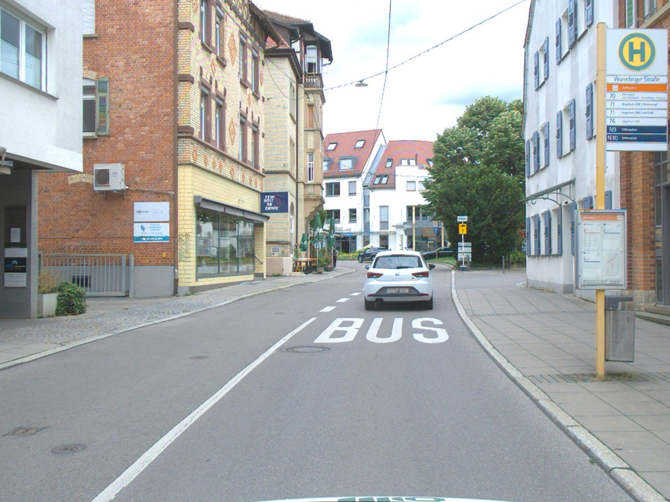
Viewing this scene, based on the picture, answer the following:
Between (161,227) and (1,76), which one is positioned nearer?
(1,76)

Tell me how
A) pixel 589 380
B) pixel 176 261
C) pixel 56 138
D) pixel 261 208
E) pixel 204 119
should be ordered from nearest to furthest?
pixel 589 380 < pixel 56 138 < pixel 176 261 < pixel 204 119 < pixel 261 208

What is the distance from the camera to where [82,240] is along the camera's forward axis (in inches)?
888

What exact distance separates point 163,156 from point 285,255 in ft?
53.7

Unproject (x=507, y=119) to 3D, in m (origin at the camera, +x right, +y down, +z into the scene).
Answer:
(13.62, -9.90, 53.00)

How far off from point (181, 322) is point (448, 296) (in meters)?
9.59

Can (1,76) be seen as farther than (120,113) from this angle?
No

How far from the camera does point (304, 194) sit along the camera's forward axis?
42995 mm

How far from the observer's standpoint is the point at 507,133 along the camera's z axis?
172 ft

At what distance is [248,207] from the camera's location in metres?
28.8

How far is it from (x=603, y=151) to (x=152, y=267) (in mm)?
17165

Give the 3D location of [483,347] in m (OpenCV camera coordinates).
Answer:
(2.31, 1.43, 10.46)

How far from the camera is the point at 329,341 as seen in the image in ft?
37.1

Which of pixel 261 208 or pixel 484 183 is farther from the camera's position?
pixel 484 183

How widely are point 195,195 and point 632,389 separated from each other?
57.0 ft

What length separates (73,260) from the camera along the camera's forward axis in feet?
74.0

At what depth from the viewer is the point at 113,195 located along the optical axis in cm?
2243

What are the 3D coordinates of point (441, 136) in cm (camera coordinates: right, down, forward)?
(918, -941, 5799)

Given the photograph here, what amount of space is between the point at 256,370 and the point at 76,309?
9.21m

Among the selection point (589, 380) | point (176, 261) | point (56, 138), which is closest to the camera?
point (589, 380)

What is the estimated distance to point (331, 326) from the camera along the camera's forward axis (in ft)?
44.7

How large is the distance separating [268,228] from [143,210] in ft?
52.2

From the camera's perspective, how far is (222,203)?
2491 centimetres
